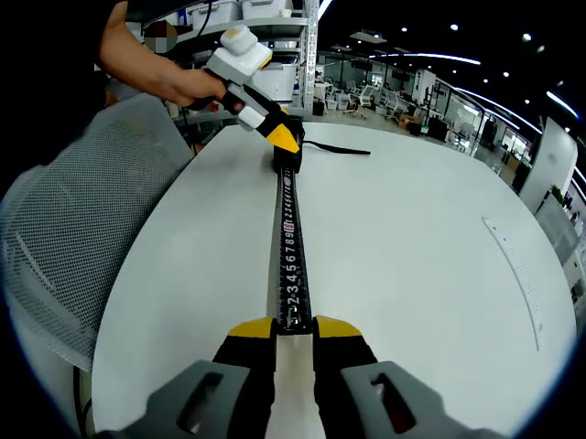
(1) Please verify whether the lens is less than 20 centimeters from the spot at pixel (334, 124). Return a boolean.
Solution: False
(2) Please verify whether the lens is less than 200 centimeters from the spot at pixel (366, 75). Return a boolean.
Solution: False
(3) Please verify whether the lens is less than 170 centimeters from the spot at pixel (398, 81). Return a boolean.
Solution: False
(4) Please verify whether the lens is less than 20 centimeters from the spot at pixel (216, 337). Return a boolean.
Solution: True
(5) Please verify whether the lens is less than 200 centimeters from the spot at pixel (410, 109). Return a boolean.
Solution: False
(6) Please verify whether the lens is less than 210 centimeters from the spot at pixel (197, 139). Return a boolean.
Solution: True
